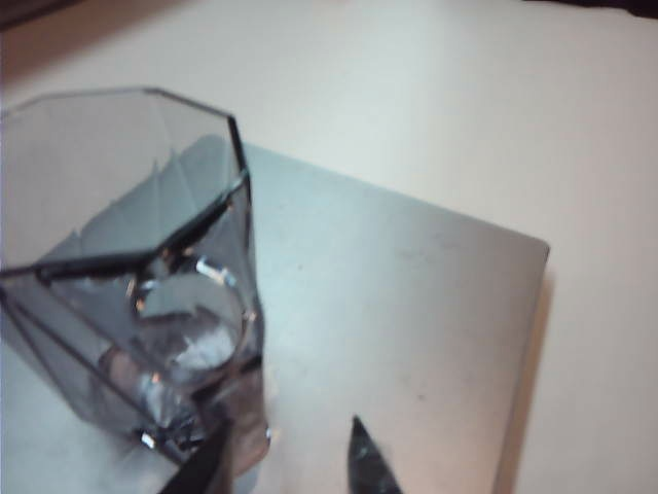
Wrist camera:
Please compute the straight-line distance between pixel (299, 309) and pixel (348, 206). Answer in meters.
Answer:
0.080 meters.
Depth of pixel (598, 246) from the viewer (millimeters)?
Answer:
289 millimeters.
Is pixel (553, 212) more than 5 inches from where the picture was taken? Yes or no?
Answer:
Yes.
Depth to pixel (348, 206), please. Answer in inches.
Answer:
10.8 inches.
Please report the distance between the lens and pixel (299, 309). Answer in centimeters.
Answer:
21.9 centimeters.
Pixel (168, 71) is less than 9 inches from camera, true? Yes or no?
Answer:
No.
